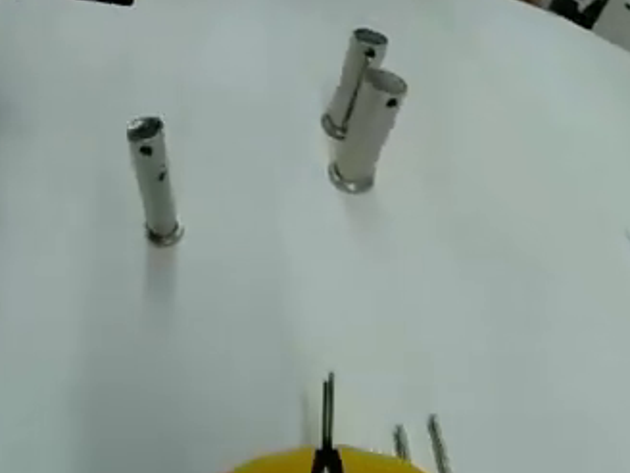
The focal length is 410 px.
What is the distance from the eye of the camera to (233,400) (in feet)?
0.47

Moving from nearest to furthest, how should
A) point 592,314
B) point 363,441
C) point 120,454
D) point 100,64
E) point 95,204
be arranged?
point 120,454
point 363,441
point 95,204
point 592,314
point 100,64

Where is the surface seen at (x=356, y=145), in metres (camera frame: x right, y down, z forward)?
(0.020, -0.044, 0.191)

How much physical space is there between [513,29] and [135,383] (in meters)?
0.55

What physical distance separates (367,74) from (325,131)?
2.77 inches

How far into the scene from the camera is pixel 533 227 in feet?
0.76

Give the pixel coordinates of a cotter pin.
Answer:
[327, 410]

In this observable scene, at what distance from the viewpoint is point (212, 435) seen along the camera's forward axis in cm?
13.6

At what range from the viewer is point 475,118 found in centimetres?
28.2

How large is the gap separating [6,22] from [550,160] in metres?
0.51

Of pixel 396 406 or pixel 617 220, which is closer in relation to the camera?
pixel 396 406

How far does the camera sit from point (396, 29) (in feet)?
1.12

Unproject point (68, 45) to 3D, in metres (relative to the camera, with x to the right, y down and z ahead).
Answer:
(-0.191, -0.155, 0.253)

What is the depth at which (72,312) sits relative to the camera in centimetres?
14.9

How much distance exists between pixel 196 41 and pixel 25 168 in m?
0.16

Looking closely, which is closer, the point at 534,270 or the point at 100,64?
the point at 534,270

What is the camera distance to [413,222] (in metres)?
0.21

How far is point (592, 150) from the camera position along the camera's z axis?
0.31 m
